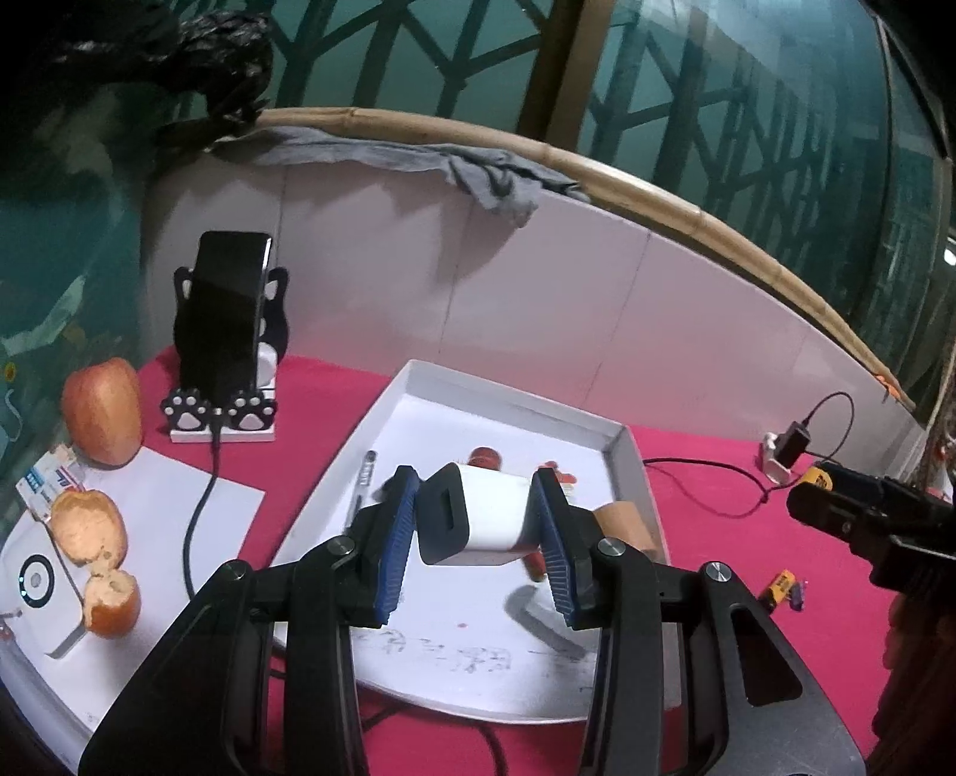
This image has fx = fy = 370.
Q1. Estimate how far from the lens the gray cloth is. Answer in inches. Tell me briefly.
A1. Approximately 12.1 in.

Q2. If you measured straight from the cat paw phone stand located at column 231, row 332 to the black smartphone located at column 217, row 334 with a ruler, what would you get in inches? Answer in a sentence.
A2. It comes to 0.5 in.

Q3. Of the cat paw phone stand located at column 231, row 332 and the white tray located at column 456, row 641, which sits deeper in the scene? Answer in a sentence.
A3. I think the cat paw phone stand.

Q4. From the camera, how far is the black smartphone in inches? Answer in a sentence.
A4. The depth is 10.1 in.

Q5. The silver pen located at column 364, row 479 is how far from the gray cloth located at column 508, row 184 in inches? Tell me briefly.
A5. Roughly 11.5 in in a straight line.

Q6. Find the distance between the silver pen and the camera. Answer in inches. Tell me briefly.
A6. Depth: 11.0 in.

